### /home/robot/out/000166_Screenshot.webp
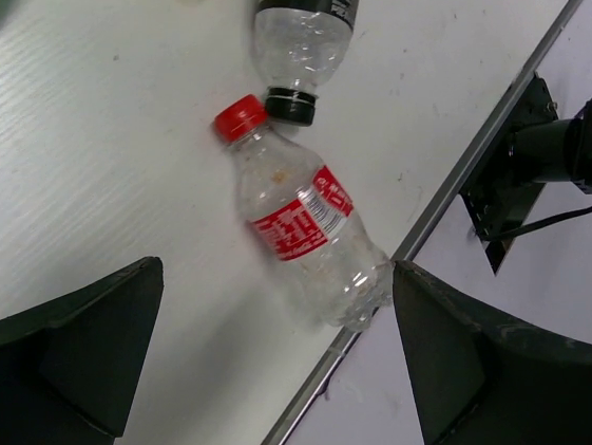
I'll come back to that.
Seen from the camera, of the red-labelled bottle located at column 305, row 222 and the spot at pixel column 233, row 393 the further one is the spot at pixel column 233, row 393.
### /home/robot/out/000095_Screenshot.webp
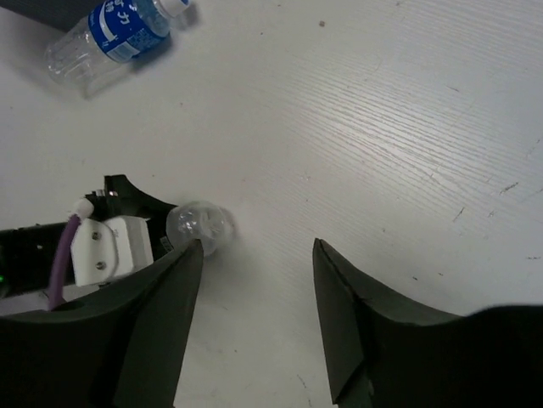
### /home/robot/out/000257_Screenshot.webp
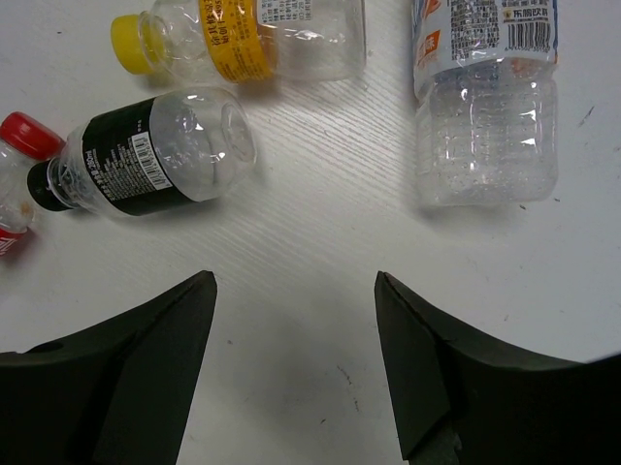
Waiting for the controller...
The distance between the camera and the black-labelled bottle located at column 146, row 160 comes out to 19.0 cm.
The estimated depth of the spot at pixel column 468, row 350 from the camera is 7.4 cm.
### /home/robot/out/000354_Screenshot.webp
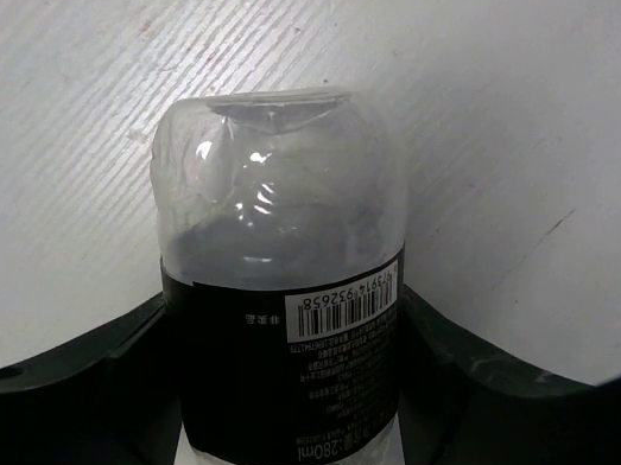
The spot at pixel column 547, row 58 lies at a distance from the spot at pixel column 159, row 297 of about 14.0 cm.
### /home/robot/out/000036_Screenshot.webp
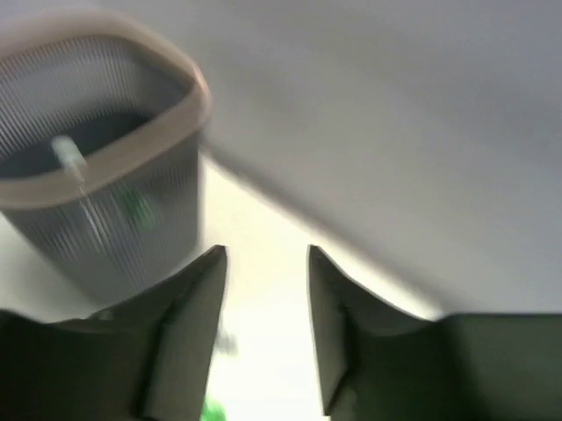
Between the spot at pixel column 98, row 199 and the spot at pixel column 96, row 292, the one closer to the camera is the spot at pixel column 98, row 199.
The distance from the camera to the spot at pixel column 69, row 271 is 38.7 cm.
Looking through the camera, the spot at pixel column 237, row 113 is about 63.0 cm away.
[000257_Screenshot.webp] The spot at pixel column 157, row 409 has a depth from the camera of 9.6 cm.
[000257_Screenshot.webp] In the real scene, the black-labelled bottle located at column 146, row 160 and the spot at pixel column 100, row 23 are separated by 13.5 cm, point to point.
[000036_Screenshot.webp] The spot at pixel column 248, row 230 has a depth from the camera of 64.9 cm.
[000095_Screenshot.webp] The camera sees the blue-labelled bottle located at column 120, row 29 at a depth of 37.4 cm.
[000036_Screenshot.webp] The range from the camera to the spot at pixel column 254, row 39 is 50.9 cm.
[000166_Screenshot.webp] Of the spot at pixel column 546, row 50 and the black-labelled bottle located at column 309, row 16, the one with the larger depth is the spot at pixel column 546, row 50.
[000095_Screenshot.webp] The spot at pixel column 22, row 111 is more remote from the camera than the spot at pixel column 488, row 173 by 25.5 cm.
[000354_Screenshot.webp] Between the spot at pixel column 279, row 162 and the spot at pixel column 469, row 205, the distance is 8.2 cm.
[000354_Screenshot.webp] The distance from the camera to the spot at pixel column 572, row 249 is 16.2 cm.
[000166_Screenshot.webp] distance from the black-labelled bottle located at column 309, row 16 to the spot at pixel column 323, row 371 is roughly 24.4 cm
